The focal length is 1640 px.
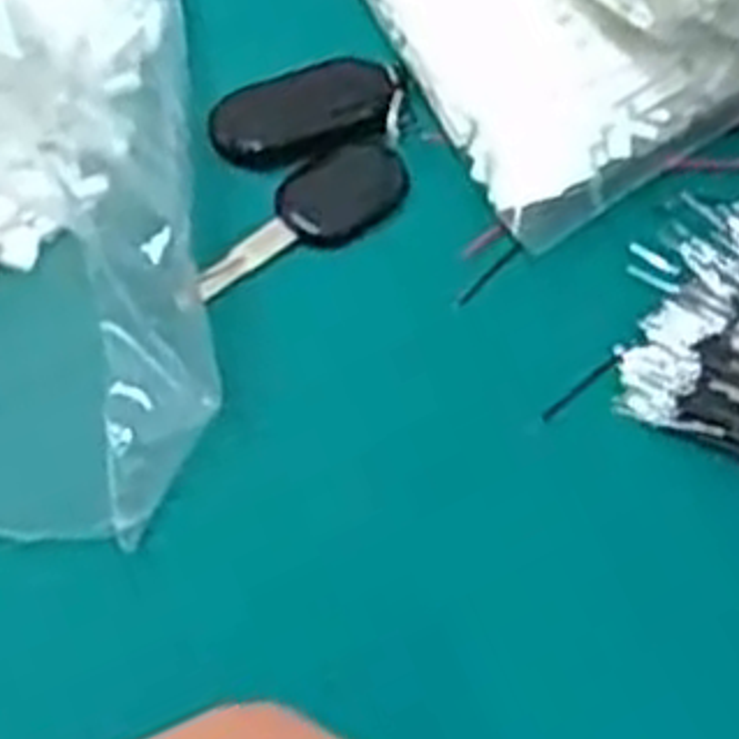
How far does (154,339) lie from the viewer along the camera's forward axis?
1.407ft

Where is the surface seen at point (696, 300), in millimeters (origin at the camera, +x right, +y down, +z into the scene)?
(89, -19, 451)

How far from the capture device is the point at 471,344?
18.92 inches

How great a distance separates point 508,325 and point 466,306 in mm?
13

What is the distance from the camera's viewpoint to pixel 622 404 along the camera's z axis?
46.4cm

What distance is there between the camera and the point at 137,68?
0.50 metres

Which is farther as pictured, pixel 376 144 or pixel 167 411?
pixel 376 144

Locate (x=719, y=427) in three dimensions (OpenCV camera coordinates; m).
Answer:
(0.094, 0.015, 0.448)

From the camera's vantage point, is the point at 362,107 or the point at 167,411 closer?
the point at 167,411

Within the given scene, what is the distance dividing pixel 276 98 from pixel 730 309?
15.1 cm

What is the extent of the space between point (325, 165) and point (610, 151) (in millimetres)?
85

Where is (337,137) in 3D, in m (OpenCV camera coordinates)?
(-0.010, -0.070, 0.493)

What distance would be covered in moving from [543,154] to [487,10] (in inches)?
1.92

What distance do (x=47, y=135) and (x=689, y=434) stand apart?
206mm

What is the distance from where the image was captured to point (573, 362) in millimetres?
474

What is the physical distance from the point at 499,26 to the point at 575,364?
105 mm

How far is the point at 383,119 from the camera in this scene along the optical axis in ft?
1.63

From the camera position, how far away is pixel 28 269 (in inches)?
18.37

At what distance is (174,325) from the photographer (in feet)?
1.40

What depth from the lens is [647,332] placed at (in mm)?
456
